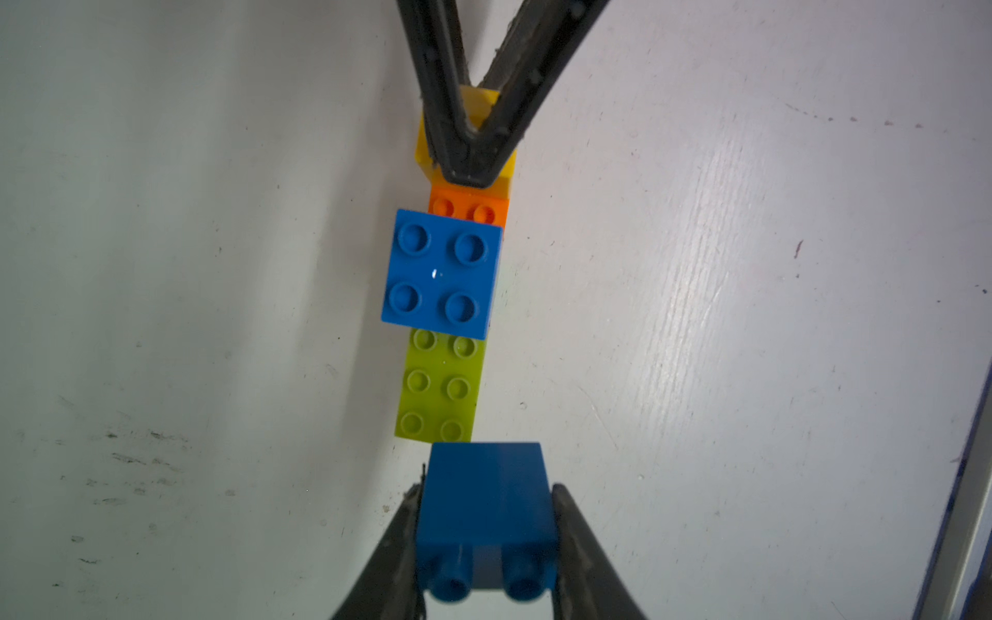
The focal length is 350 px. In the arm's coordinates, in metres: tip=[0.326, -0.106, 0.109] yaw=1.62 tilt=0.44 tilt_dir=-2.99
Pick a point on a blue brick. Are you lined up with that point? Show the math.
Blue brick: at (485, 515)
Going straight down, the gripper lands at: (490, 502)
Gap right in the image ≈ 0.000 m
Gap up in the image ≈ 0.006 m, ignoring height (the point only appears below the landing spot because of the viewpoint)
Image right, in the arm's axes = (cos(yaw), sin(yaw)) = (cos(1.62), sin(1.62)) = (-0.049, 0.999)
Image up, in the arm's axes = (-sin(yaw), cos(yaw)) = (-0.999, -0.049)
Move = gap right · image right + gap up · image up = 0.000 · (-0.049, 0.999) + 0.006 · (-0.999, -0.049) = (-0.006, 0.000) m
Target = tip + move = (0.326, -0.106) + (-0.006, 0.000) = (0.320, -0.106) m
Distance to move = √((-0.006)² + 0.000²) = 0.006 m
Lined up (within 0.02 m)? 0.006 < 0.02, so yes
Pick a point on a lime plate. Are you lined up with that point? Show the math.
Lime plate: at (440, 386)
Going straight down, the gripper lands at: (490, 502)
Gap right in the image ≈ -0.021 m
Gap up in the image ≈ 0.018 m
Image right, in the arm's axes = (cos(yaw), sin(yaw)) = (cos(1.62), sin(1.62)) = (-0.049, 0.999)
Image up, in the arm's axes = (-sin(yaw), cos(yaw)) = (-0.999, -0.049)
Move = gap right · image right + gap up · image up = -0.021 · (-0.049, 0.999) + 0.018 · (-0.999, -0.049) = (-0.017, -0.022) m
Target = tip + move = (0.326, -0.106) + (-0.017, -0.022) = (0.309, -0.128) m
Distance to move = √((-0.017)² + (-0.022)²) = 0.028 m
Lined up (within 0.02 m)? 0.028 ≥ 0.02, so no
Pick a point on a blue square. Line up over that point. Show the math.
Blue square: at (443, 274)
Going straight down, the gripper lands at: (490, 502)
Gap right in the image ≈ -0.016 m
Gap up in the image ≈ 0.059 m
Image right, in the arm's axes = (cos(yaw), sin(yaw)) = (cos(1.62), sin(1.62)) = (-0.049, 0.999)
Image up, in the arm's axes = (-sin(yaw), cos(yaw)) = (-0.999, -0.049)
Move = gap right · image right + gap up · image up = -0.016 · (-0.049, 0.999) + 0.059 · (-0.999, -0.049) = (-0.058, -0.019) m
Target = tip + move = (0.326, -0.106) + (-0.058, -0.019) = (0.268, -0.125) m
Distance to move = √((-0.058)² + (-0.019)²) = 0.061 m
Lined up already (within 0.02 m)? 0.061 ≥ 0.02, so no
